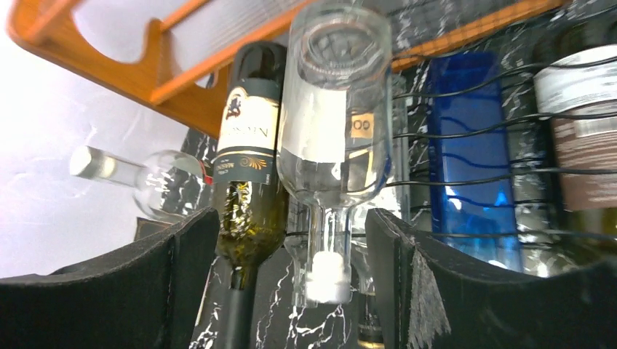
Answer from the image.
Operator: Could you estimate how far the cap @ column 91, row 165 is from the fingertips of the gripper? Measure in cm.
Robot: 26.7 centimeters.
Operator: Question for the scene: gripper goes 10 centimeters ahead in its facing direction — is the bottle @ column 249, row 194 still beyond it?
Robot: No.
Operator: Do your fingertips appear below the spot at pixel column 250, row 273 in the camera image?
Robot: No.
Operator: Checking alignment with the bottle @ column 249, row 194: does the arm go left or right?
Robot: Left.
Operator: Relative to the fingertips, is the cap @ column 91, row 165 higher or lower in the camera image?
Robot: Higher.
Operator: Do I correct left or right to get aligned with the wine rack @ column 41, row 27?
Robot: Left.
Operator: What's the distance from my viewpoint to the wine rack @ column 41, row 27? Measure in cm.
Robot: 29.6 centimeters.
